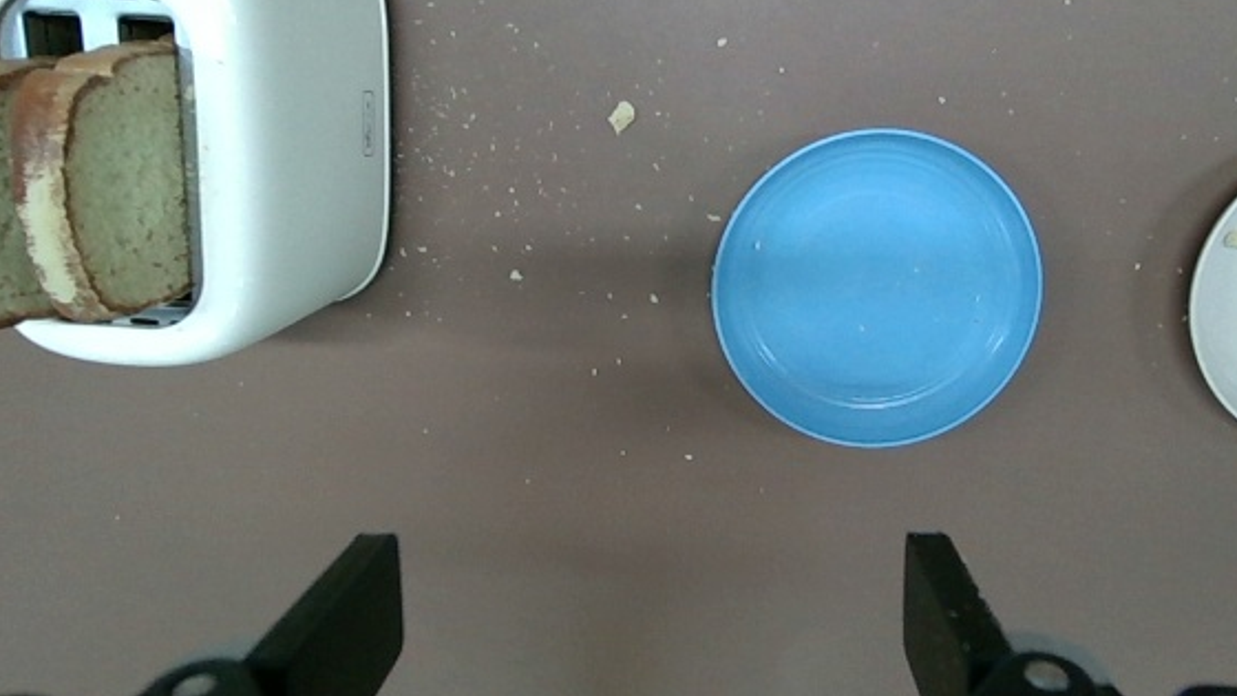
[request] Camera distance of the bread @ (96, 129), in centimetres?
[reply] 32.2cm.
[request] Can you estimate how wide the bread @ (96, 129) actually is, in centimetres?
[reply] 6.6cm.
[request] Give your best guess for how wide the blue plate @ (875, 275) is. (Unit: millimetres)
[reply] 199mm.
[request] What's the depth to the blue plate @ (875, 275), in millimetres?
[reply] 533mm.
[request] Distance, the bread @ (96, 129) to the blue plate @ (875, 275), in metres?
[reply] 0.402m.
